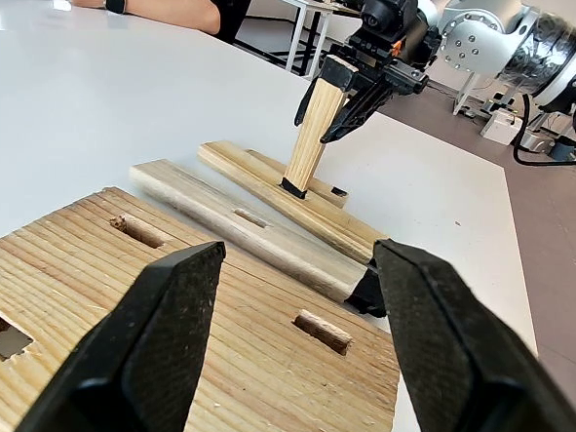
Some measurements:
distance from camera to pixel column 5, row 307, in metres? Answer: I'd say 0.130m.
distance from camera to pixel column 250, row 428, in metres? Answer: I'd say 0.121m.
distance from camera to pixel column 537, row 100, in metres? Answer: I'd say 0.278m.
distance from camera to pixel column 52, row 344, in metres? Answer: I'd say 0.124m.
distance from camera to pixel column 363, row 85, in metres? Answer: I'd say 0.250m.
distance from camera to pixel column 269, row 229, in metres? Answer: I'd say 0.240m.
